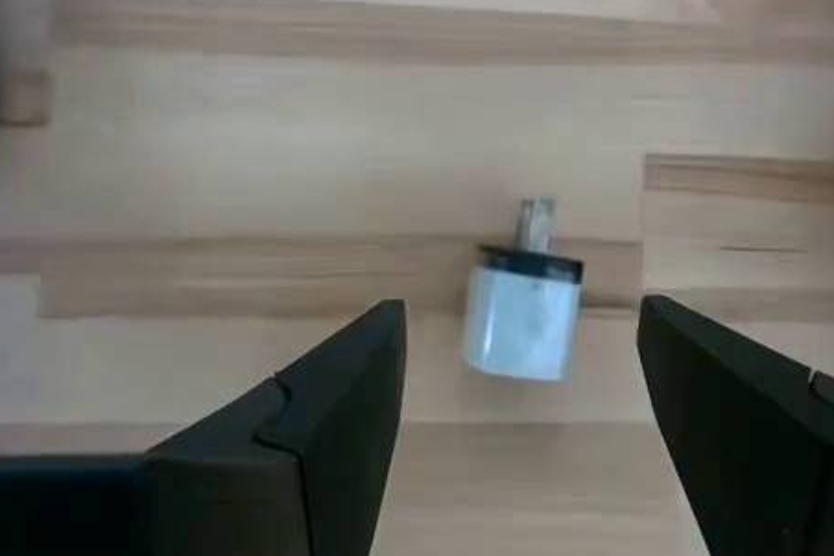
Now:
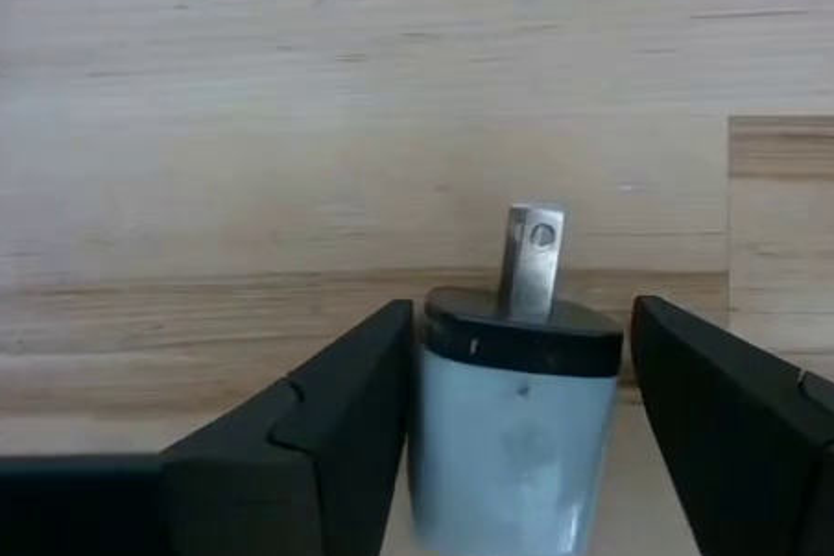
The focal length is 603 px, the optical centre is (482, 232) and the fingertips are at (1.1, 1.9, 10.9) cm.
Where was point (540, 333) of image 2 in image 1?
[545, 257]
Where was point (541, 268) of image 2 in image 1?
[542, 227]
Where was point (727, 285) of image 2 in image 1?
[642, 250]
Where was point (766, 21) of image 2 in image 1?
[665, 100]
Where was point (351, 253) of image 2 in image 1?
[421, 222]
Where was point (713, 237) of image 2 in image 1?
[633, 222]
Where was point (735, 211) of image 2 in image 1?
[646, 208]
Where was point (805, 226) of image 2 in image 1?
[686, 218]
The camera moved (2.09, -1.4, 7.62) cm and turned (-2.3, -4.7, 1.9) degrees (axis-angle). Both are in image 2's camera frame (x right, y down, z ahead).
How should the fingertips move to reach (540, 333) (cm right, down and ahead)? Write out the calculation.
In image 1: (545, 257)
Lens distortion: small
Corrected for the turn = (545, 257) rotated by (2.3, 4.7, -1.9) degrees = (596, 230)
Parallax in y = 230 - 333 = -103 px
Pixels from centre = 230 - 232 = -2 px
Depth = (focal length × move down - pixels from centre × move ahead) / parallax = (603 × (-1.4) - (-2) × 7.62) / (-103) = (-844.2 - (-15.24)) / (-103) = -828.96 / (-103) = 8.0 cm
Right of the camera = (x - centre x) × depth / focal length = (540 - 482) × 8.0 / 603 = 0.8 cm
Down from the camera = (y - centre y) × depth / focal length = (333 - 232) × 8.0 / 603 = 1.3 cm
Offset = (right, down, depth) - fingertips = (0.8, 1.3, 8.0) - (1.1, 1.9, 10.9) = (-0.3, -0.6, -2.9) cm
If I closed now, would that point be between the fingertips? maybe
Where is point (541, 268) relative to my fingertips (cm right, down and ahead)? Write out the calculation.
In image 1: (542, 227)
Lens distortion: small
Corrected for the turn = (542, 227) rotated by (2.3, 4.7, -1.9) degrees = (592, 200)
Parallax in y = 200 - 268 = -68 px
Pixels from centre = 200 - 232 = -32 px
Depth = (focal length × move down - pixels from centre × move ahead) / parallax = (603 × (-1.4) - (-32) × 7.62) / (-68) = (-844.2 - (-243.84)) / (-68) = -600.36 / (-68) = 8.8 cm
Right of the camera = (x - centre x) × depth / focal length = (541 - 482) × 8.8 / 603 = 0.9 cm
Down from the camera = (y - centre y) × depth / focal length = (268 - 232) × 8.8 / 603 = 0.5 cm
Offset = (right, down, depth) - fingertips = (0.9, 0.5, 8.8) - (1.1, 1.9, 10.9) = (-0.2, -1.4, -2.1) cm
If I closed now, would that point be between the fingertips? no
